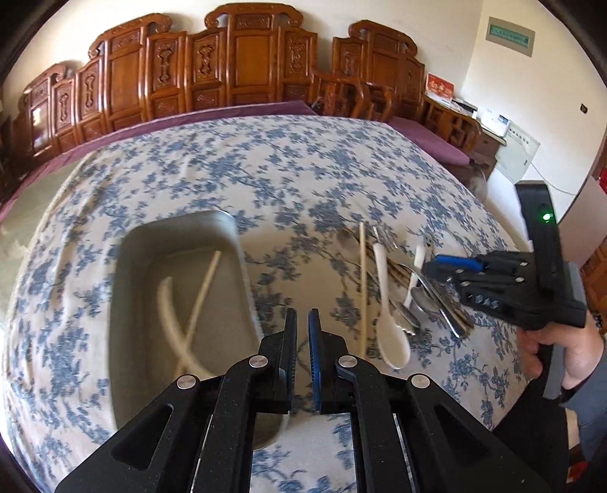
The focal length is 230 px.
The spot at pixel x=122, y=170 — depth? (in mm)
353 mm
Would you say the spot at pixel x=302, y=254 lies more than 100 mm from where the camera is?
Yes
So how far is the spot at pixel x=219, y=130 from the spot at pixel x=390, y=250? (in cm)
48.3 cm
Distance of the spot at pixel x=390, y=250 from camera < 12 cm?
No
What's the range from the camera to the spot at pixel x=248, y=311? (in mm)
213 mm
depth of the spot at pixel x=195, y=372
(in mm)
165 mm
